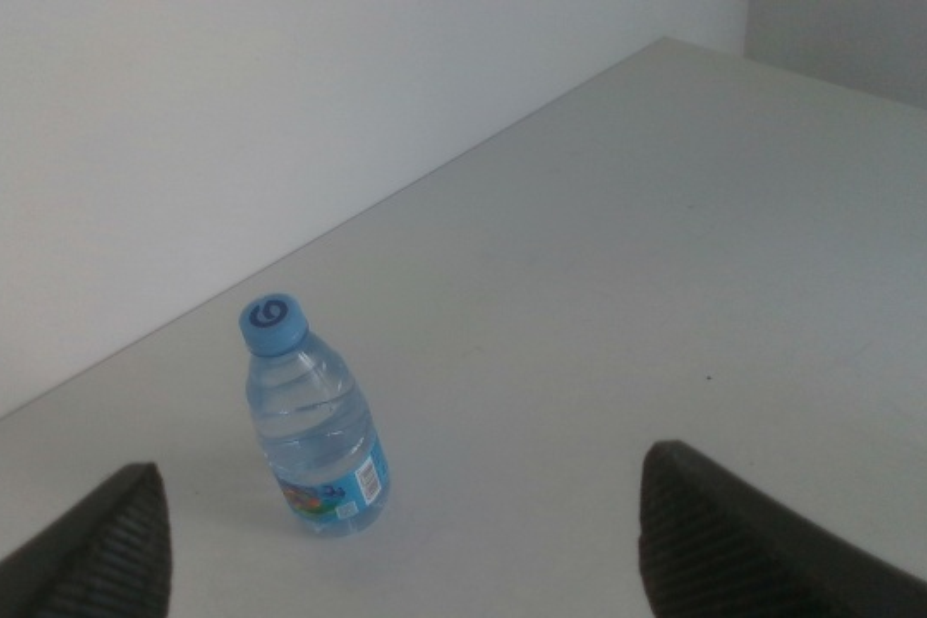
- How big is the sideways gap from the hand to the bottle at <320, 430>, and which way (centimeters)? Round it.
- 4 cm left
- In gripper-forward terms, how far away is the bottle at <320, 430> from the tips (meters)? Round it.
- approx. 0.26 m
